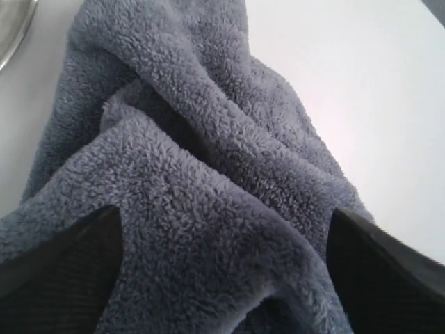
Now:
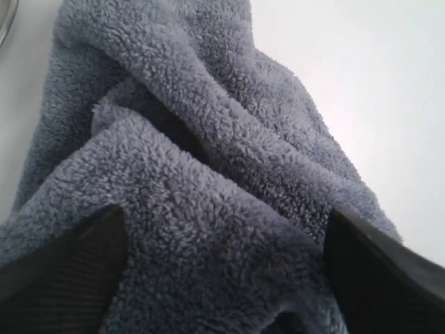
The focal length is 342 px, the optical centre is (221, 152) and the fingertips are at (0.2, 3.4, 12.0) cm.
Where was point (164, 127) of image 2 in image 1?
[167, 126]
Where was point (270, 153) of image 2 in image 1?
[263, 149]
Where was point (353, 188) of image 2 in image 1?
[336, 182]
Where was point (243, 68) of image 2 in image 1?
[240, 74]
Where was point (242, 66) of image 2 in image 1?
[239, 73]
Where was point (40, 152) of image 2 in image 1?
[51, 144]
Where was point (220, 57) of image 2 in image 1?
[219, 64]
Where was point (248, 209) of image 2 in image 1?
[238, 202]
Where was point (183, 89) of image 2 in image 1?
[187, 91]
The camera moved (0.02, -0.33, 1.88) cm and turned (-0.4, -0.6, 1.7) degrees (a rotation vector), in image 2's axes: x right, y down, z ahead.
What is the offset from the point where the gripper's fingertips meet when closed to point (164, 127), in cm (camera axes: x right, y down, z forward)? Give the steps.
Same point in image 1: (167, 126)
Lens distortion: small
Without the rotation = (167, 126) rotated by (0.4, 0.6, -1.7) degrees = (170, 125)
Parallax in x = 170 - 164 = 6 px, too small to triangulate
Depth by eye ≈ 15.1 cm
Right of the camera = (x - centre x) · depth / focal length = (164 - 221) · 15.1 / 342 = -2.5 cm
Down from the camera = (y - centre y) · depth / focal length = (127 - 152) · 15.1 / 342 = -1.1 cm
From the fingertips = (right, down, depth) - fingertips = (-2.5, -1.1, 15.1) - (0.2, 3.4, 12.0) = (-2.7, -4.5, 3.1) cm
Between the fingers? no
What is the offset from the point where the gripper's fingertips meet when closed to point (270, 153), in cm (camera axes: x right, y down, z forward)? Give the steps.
Same point in image 1: (263, 149)
Lens distortion: small
Without the rotation = (263, 149) rotated by (0.4, 0.6, -1.7) degrees = (267, 145)
Parallax in y = 145 - 153 = -8 px, too small to triangulate
Depth by eye ≈ 13.6 cm
Right of the camera = (x - centre x) · depth / focal length = (270 - 221) · 13.6 / 342 = 1.9 cm
Down from the camera = (y - centre y) · depth / focal length = (153 - 152) · 13.6 / 342 = 0.0 cm
From the fingertips = (right, down, depth) - fingertips = (1.9, 0.0, 13.6) - (0.2, 3.4, 12.0) = (1.7, -3.4, 1.6) cm
Between the fingers? no
